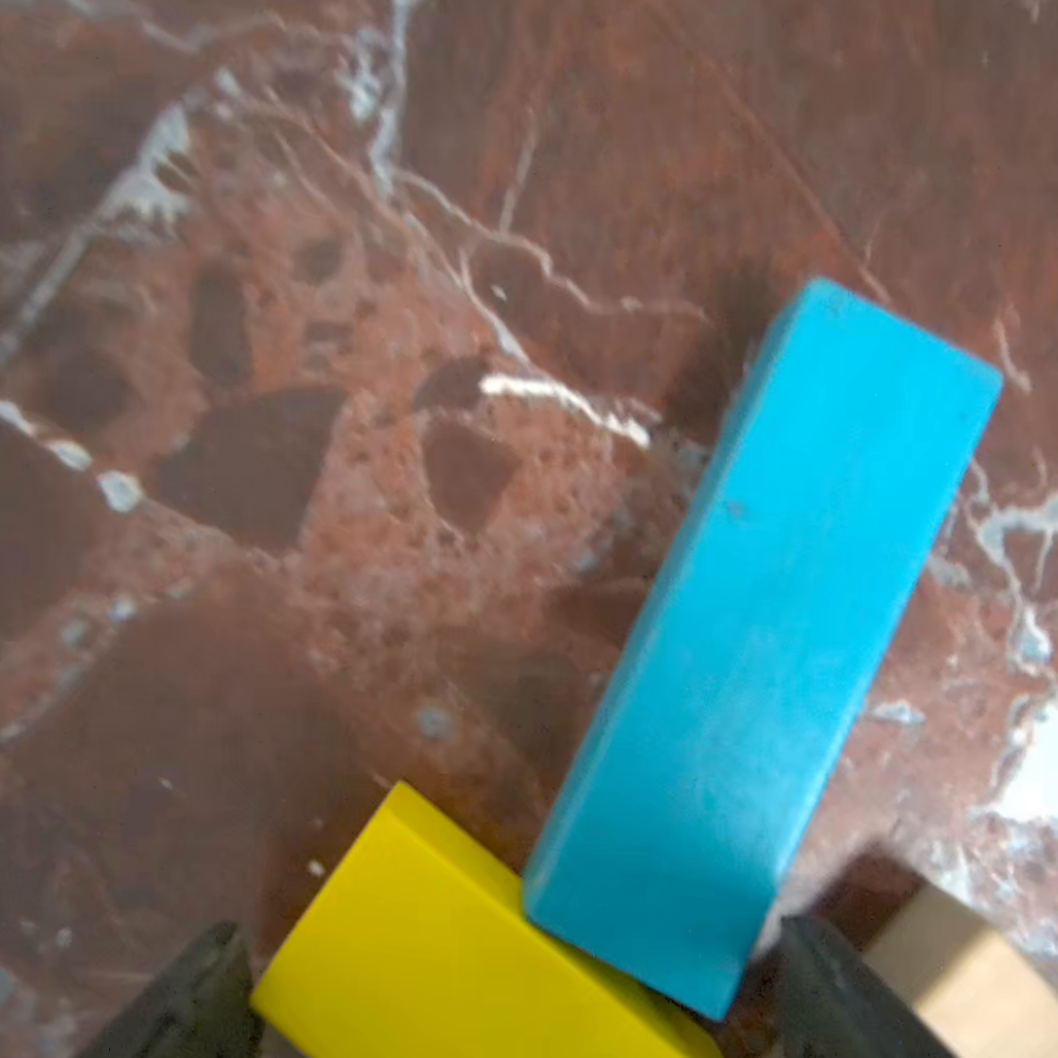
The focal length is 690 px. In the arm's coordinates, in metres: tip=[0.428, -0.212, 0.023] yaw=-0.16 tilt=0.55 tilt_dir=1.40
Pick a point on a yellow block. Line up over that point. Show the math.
Yellow block: pixel (513, 1053)
Going straight down, the gripper lands at: (511, 955)
Gap right in the picture ≈ 0.000 m
Gap up in the picture ≈ -0.009 m
Picture right, in the arm's axes = (cos(yaw), sin(yaw)) = (cos(-0.16), sin(-0.16)) = (0.987, -0.159)
Picture up, in the arm's axes = (-sin(yaw), cos(yaw)) = (0.159, 0.987)
Move = gap right × picture right + gap up × picture up = 0.000 × (0.987, -0.159) + (-0.009) × (0.159, 0.987) = (-0.001, -0.009) m
New position = tip + move = (0.428, -0.212) + (-0.001, -0.009) = (0.427, -0.221) m
Length of the move = √((-0.001)² + (-0.009)²) = 0.009 m
Lined up before moving (within 0.02 m)? 0.009 < 0.02, so yes
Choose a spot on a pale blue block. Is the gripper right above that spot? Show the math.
Pale blue block: pixel (684, 809)
Going straight down, the gripper lands at: (511, 955)
Gap right in the picture ≈ 0.024 m
Gap up in the picture ≈ 0.020 m
Picture right, in the arm's axes = (cos(yaw), sin(yaw)) = (cos(-0.16), sin(-0.16)) = (0.987, -0.159)
Picture up, in the arm's axes = (-sin(yaw), cos(yaw)) = (0.159, 0.987)
Move = gap right × picture right + gap up × picture up = 0.024 × (0.987, -0.159) + 0.020 × (0.159, 0.987) = (0.027, 0.016) m
New position = tip + move = (0.428, -0.212) + (0.027, 0.016) = (0.455, -0.196) m
Length of the move = √(0.027² + 0.016²) = 0.031 m
Lined up (within 0.02 m)? 0.031 ≥ 0.02, so no
